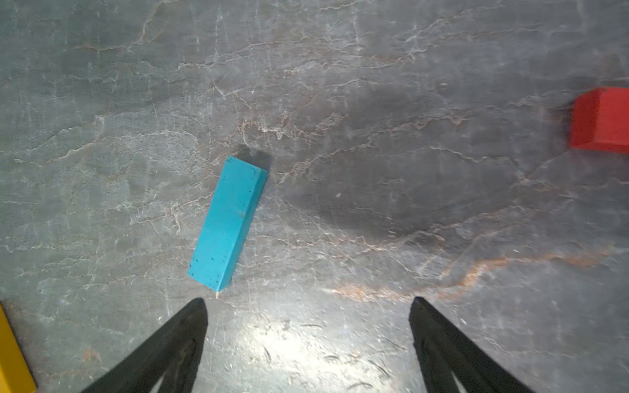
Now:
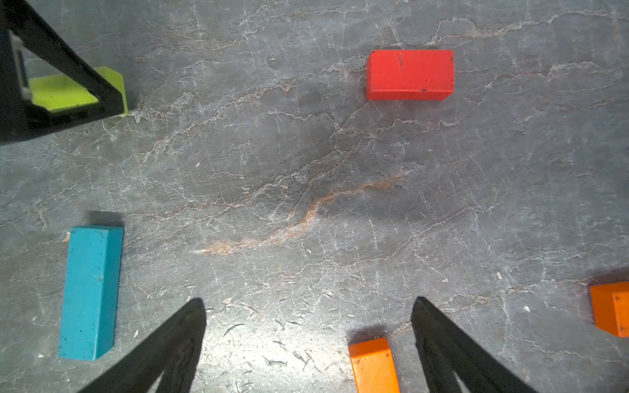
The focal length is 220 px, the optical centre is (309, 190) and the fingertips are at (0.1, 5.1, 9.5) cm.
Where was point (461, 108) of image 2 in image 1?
out of view
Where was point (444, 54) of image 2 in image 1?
out of view
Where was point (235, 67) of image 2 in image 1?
[395, 90]
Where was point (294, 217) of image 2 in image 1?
[448, 277]
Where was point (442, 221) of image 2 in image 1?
out of view
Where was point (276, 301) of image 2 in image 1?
[413, 370]
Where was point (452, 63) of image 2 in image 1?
out of view
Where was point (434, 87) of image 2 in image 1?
out of view
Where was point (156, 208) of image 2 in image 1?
[288, 234]
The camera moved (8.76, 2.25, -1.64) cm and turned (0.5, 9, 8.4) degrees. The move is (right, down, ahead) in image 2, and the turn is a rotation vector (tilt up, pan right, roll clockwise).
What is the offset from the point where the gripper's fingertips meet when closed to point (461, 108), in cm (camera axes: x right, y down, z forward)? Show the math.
Same point in image 1: out of view, so can't triangulate
Depth by eye ≈ 17.5 cm
Right of the camera ≈ 12.2 cm
Down from the camera ≈ -6.1 cm
From the fingertips = (right, down, depth) − fingertips = (12.2, -6.1, 17.5) − (0.1, 5.1, 9.5) = (12.1, -11.2, 8.0) cm
Between the fingers? no
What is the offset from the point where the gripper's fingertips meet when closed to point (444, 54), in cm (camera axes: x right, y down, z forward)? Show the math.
Same point in image 1: out of view, so can't triangulate
Depth by eye ≈ 16.2 cm
Right of the camera ≈ 10.0 cm
Down from the camera ≈ -9.4 cm
From the fingertips = (right, down, depth) − fingertips = (10.0, -9.4, 16.2) − (0.1, 5.1, 9.5) = (9.9, -14.5, 6.7) cm
Between the fingers? no
